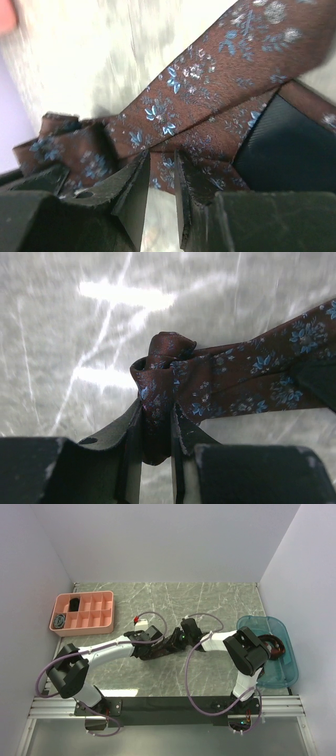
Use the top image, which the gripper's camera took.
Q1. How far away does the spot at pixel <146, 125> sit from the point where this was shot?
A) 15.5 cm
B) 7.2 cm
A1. A

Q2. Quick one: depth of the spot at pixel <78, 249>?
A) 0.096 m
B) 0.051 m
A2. B

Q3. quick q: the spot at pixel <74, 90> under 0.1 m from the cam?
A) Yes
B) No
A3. B

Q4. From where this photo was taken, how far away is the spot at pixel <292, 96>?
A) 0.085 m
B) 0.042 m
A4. A

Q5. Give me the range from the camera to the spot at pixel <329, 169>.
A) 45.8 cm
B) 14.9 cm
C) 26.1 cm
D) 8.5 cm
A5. D

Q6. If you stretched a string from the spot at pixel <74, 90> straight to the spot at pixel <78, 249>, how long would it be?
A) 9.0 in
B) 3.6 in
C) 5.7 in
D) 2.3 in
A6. A

